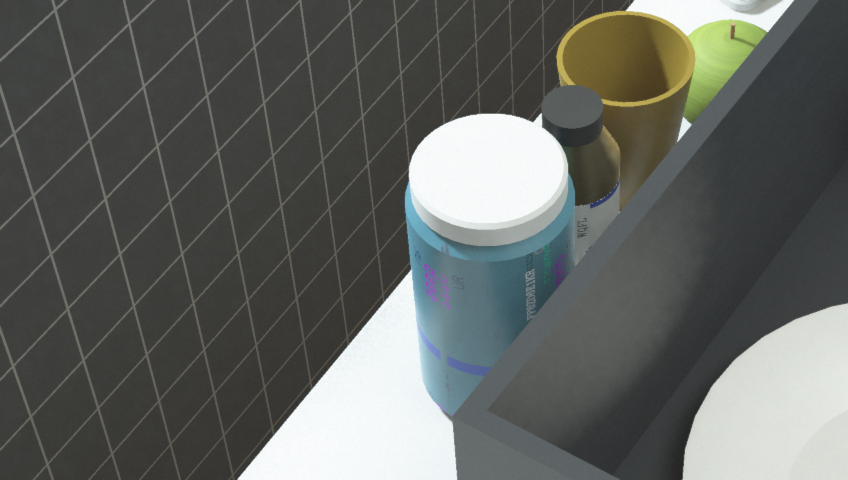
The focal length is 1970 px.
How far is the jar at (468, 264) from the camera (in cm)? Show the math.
True size ≈ 7.6 cm
Opposite edges: (411, 270), (574, 254)
Size in the image = √((574 − 411)² + (270 − 254)²) = 164 px
Distance = focal length × true size ÷ size in the image = 1970 × 7.6 ÷ 164 = 91.3 cm
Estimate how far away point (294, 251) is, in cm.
163.0
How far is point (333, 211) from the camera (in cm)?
166.3
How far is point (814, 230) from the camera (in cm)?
104.5
